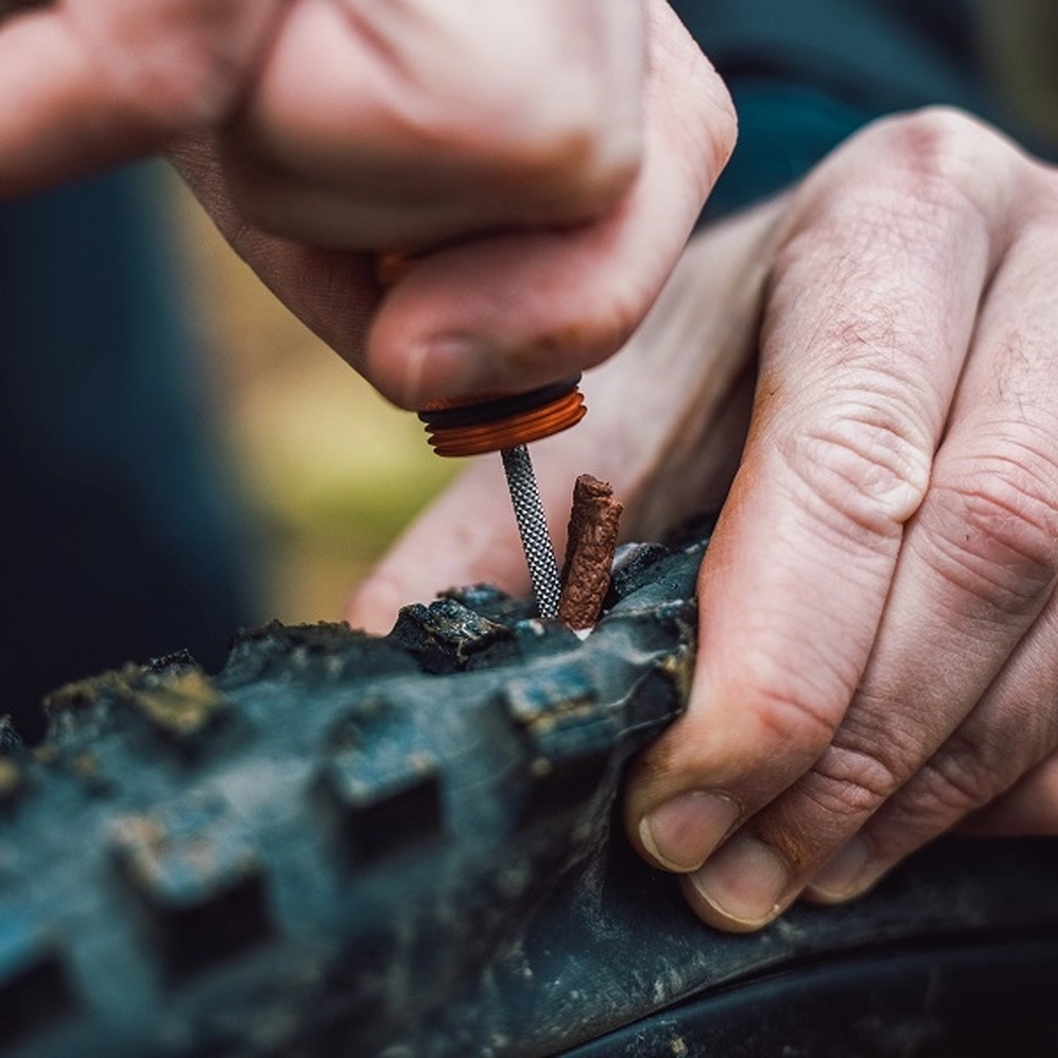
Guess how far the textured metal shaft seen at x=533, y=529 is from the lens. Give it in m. Roughly 0.272 meters from the viewpoint.
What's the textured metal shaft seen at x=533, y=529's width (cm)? I'd put it at 0.4 centimeters.
